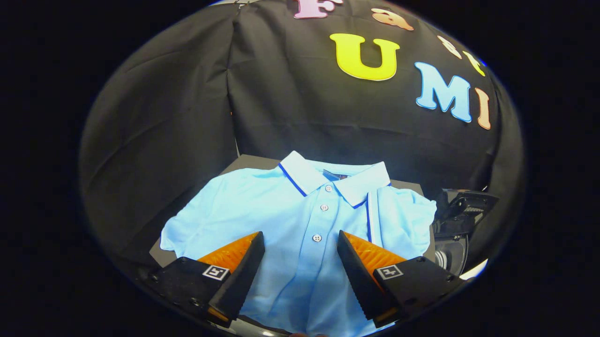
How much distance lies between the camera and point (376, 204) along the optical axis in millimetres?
169

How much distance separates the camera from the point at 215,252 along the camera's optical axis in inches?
3.39

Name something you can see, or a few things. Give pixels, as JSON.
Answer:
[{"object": "light-blue polo shirt", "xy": [290, 210]}]

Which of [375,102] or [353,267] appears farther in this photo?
[375,102]

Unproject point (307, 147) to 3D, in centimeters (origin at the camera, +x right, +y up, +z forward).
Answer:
(1.5, 13.7, 74.2)

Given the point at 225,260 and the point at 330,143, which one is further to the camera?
the point at 330,143

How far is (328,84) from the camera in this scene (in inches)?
21.52

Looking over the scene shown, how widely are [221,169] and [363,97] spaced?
29.57 inches

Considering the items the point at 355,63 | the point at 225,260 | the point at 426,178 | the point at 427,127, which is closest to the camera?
the point at 225,260

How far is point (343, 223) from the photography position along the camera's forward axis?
0.161 m

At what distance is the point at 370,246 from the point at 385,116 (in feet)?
2.263

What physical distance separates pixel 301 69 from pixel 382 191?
24.78 inches

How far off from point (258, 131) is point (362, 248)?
671mm

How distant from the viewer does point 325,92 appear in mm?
573

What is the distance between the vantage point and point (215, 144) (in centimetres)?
56.2

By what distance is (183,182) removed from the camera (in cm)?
47.0

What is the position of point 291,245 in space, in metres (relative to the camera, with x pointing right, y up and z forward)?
(-0.013, -0.086, 0.135)

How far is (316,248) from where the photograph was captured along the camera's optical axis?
0.432 ft
